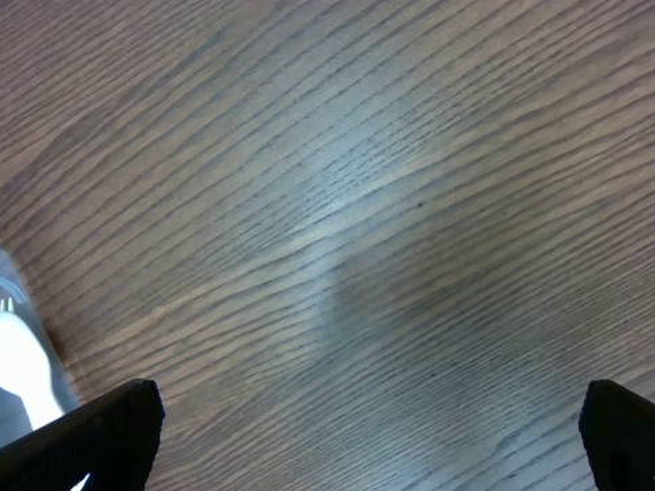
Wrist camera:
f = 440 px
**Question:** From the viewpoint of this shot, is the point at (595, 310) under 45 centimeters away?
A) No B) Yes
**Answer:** B

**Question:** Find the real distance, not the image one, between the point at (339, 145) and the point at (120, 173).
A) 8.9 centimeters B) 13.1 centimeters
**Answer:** B

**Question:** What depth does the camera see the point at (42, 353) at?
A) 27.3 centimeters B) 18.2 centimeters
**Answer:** A

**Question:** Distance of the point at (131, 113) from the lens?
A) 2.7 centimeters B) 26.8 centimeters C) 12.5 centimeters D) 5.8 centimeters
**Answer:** B

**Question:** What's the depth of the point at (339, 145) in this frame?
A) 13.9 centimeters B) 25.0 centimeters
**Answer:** B

